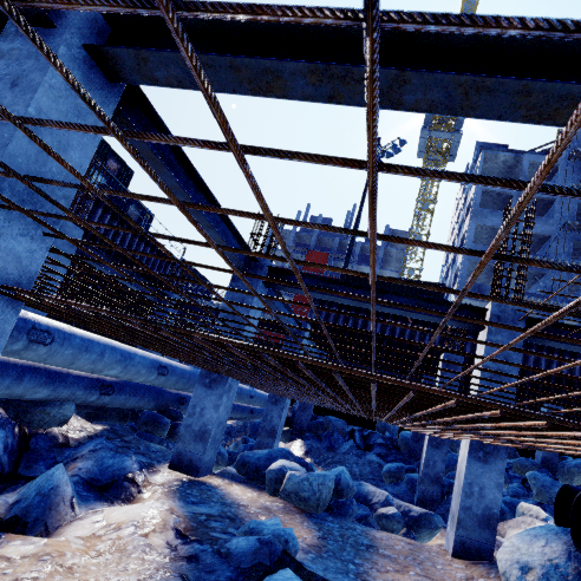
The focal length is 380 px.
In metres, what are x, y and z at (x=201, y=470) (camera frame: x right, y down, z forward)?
(-1.59, 3.28, 6.72)

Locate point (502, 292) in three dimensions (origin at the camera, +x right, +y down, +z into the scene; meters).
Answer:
(19.85, 0.27, 33.81)

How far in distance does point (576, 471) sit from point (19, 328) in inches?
663

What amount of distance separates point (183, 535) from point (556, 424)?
3872mm

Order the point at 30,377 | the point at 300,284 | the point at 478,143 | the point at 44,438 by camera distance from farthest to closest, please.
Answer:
the point at 478,143, the point at 44,438, the point at 30,377, the point at 300,284

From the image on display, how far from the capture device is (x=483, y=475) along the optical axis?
18.5ft

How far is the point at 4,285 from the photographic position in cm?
295

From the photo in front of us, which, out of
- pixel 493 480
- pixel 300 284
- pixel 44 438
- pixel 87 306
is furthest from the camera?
pixel 44 438

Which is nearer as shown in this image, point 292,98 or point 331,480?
point 292,98

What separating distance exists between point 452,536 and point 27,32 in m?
7.16

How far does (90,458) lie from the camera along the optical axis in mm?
6233

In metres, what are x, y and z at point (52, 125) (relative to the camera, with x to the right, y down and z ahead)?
(-0.90, -0.62, 1.59)

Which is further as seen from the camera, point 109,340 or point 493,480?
point 109,340

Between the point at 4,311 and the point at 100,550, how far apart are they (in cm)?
248

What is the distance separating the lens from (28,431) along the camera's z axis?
22.2ft

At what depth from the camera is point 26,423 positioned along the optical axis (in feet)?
22.1

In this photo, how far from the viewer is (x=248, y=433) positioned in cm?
1700

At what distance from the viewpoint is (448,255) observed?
52272mm

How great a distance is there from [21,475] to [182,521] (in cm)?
339

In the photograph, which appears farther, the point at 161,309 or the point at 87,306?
the point at 161,309

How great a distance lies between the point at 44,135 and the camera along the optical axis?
10.2 ft

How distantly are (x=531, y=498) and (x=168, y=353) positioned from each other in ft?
42.8

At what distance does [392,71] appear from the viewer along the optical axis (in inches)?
102
